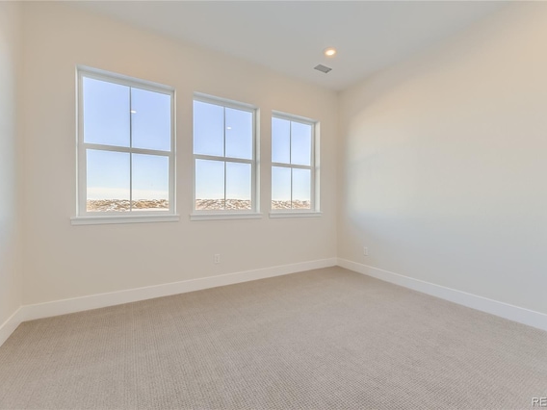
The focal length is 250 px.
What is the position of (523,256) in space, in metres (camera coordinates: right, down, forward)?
(2.32, 0.48, 2.16)

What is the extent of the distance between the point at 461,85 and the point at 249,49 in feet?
8.11

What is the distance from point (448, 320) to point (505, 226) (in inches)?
42.1

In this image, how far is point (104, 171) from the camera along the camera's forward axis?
2685mm

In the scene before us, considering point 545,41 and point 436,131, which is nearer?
point 545,41

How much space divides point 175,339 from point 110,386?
0.53 meters

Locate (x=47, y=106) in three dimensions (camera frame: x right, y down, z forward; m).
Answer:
(-2.08, -0.91, 2.40)

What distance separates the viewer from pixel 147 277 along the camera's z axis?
2.82 m

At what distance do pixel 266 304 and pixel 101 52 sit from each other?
3.08 m

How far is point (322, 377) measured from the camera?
59.8 inches

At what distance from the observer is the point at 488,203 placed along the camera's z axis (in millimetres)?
2383

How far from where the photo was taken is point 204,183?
3.21 meters

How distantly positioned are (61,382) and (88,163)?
194 centimetres

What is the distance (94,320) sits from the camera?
7.54ft

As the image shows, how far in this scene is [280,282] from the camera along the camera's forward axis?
10.9ft

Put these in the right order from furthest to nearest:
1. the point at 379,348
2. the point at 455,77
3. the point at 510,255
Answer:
the point at 455,77, the point at 510,255, the point at 379,348

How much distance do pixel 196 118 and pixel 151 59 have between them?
75 cm

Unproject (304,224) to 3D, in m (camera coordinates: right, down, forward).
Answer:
(0.51, 0.31, 3.90)

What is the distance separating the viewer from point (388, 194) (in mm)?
3368

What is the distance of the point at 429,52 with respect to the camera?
9.39 ft

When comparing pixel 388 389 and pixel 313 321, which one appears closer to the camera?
pixel 388 389

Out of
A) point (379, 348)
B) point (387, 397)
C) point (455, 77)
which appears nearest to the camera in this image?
point (387, 397)

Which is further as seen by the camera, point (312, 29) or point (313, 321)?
point (312, 29)
